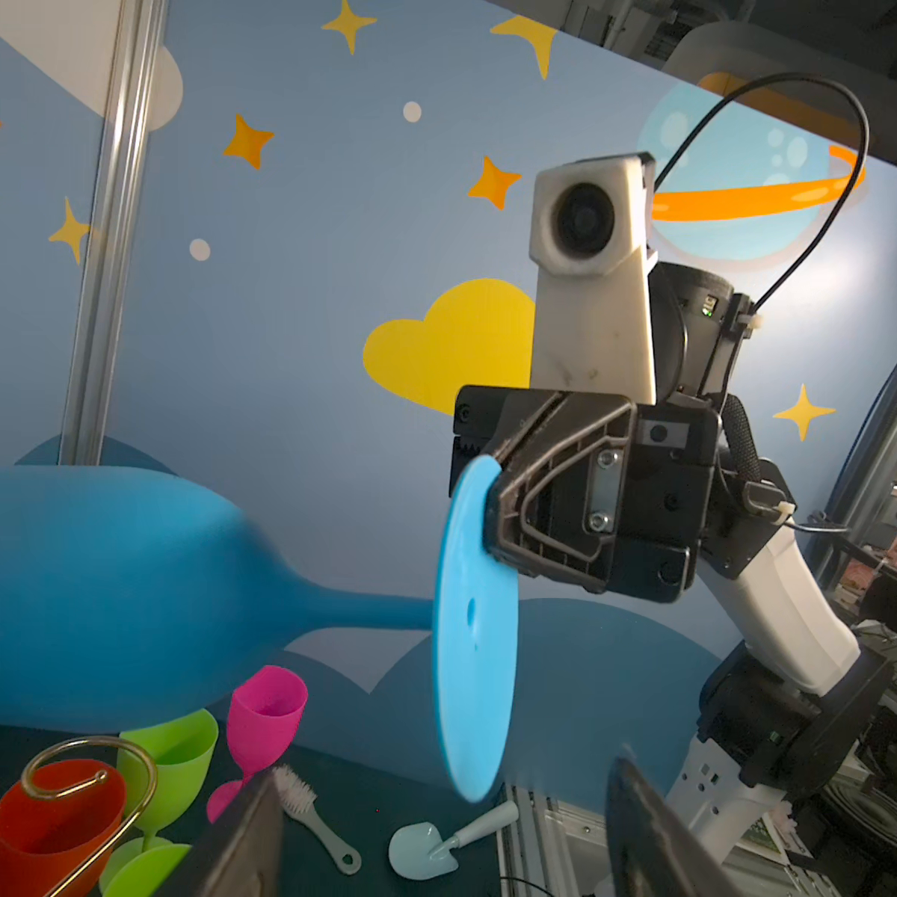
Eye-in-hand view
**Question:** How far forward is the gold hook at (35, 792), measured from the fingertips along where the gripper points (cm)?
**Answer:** Counting only the direction the gripper points, the gold hook at (35, 792) is ahead of the jaw tips by 18 centimetres.

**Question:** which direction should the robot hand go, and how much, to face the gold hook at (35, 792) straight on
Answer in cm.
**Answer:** Lining the jaws up with the gold hook at (35, 792) requires a translation of 31 centimetres to the left and 27 centimetres down.

